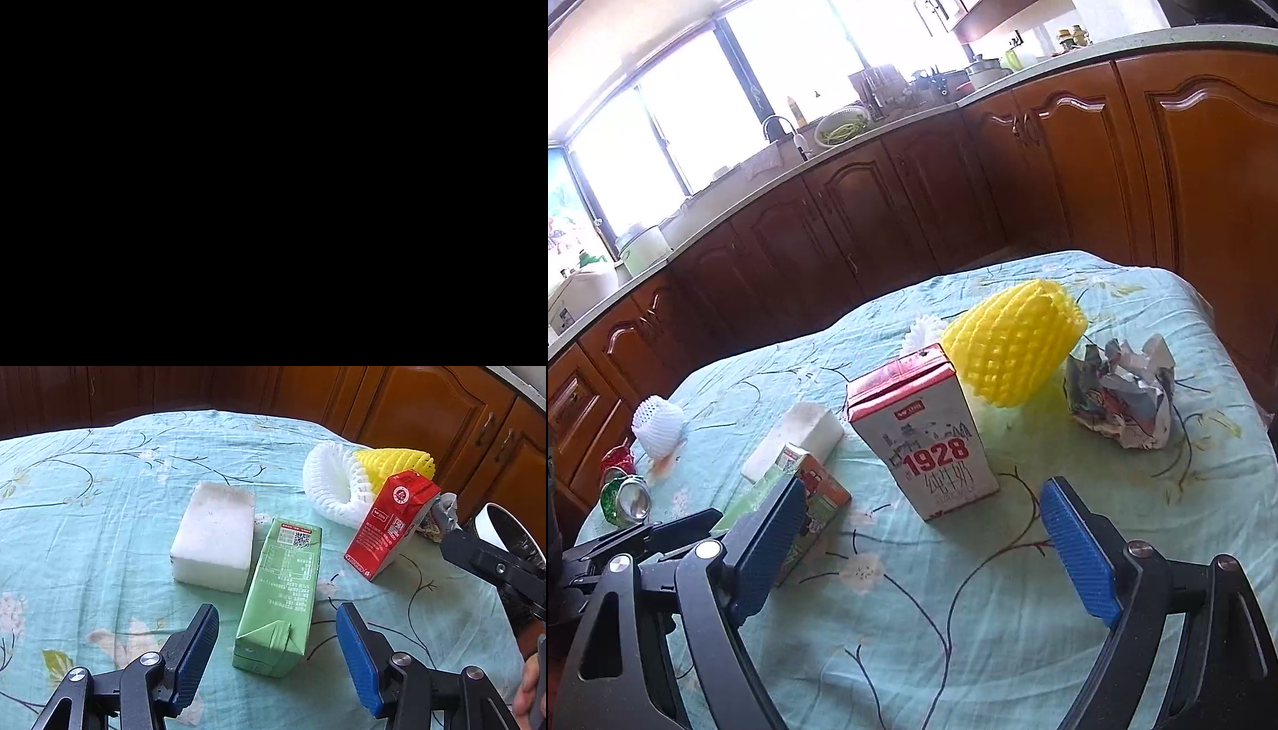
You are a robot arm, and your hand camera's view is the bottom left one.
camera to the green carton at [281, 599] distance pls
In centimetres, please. 12.7
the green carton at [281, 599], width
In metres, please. 0.032
